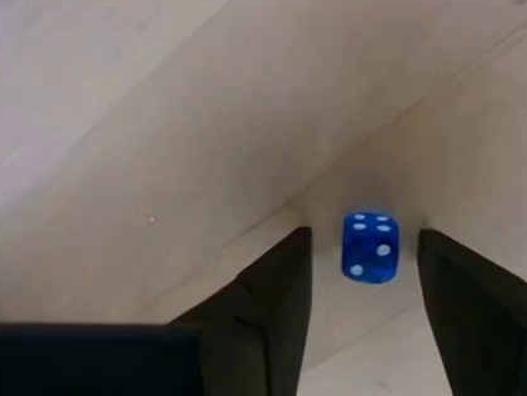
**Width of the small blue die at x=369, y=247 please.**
1.5 cm

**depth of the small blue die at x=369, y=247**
10.2 cm

